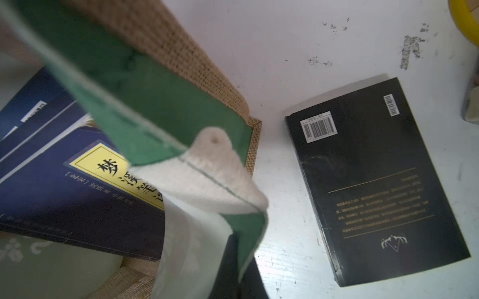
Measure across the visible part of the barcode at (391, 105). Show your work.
Actual span ~ 2.5 cm
Edge pixels: (387, 95), (395, 115)
Span in the image = sqrt((395 - 387)**2 + (115 - 95)**2) = 22 px
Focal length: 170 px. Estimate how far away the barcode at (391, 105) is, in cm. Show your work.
Distance from the camera = focal length * actual span / span in the image = 170 * 2.5 / 22 = 19.3 cm
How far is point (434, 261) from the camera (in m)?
0.19
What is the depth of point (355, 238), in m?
0.20
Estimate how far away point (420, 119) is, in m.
0.22
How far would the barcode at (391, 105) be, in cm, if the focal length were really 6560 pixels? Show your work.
Distance from the camera = focal length * actual span / span in the image = 6560 * 2.5 / 22 = 745.5 cm
